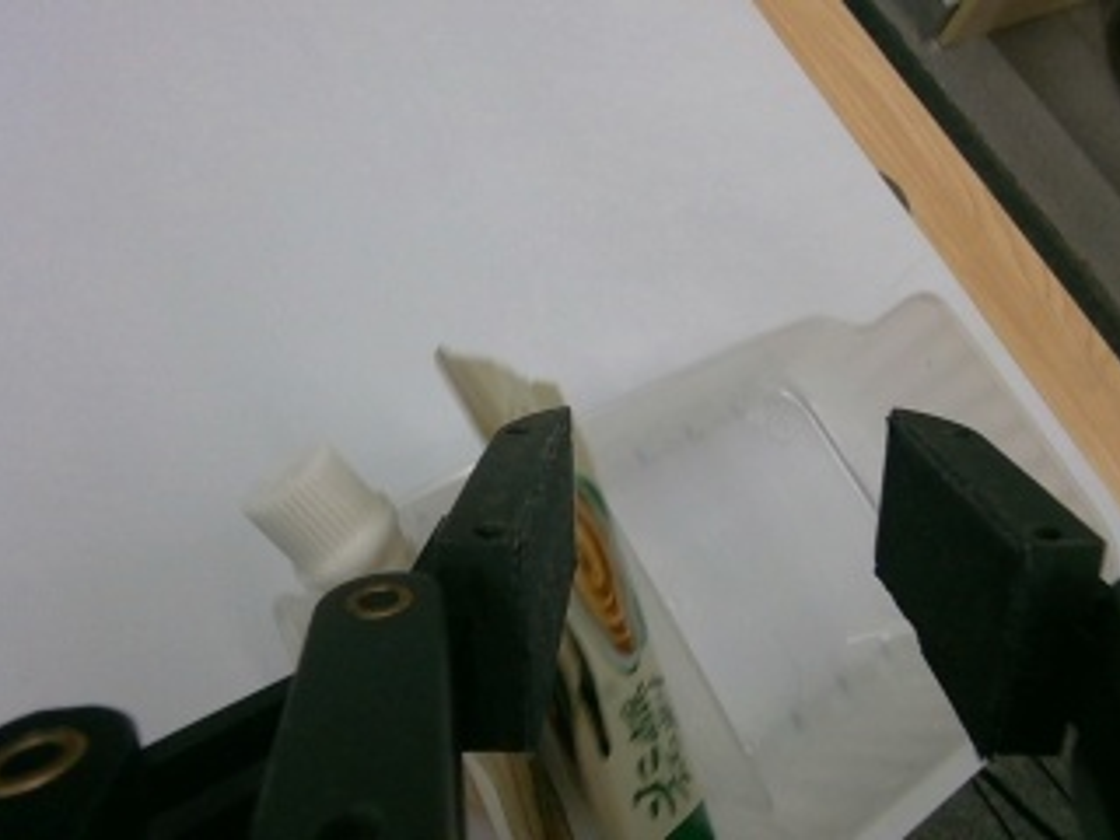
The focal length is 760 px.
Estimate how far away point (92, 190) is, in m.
0.299
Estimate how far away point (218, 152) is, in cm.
32.0
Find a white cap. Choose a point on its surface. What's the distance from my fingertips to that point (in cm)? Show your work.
Where the fingertips would meet: at (724, 464), depth ~ 11.2 cm
White cap: at (316, 512), depth ~ 12.0 cm
Forward = object depth - fingertip depth = 12.0 - 11.2 = 0.8 cm
Right of the fingertips ~ -6.3 cm
Down from the fingertips ~ 0.8 cm
Total distance = sqrt(forward**2 + right**2 + down**2) = sqrt(0.8**2 + (-6.3)**2 + 0.8**2) = 6.4 cm
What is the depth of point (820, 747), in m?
0.287
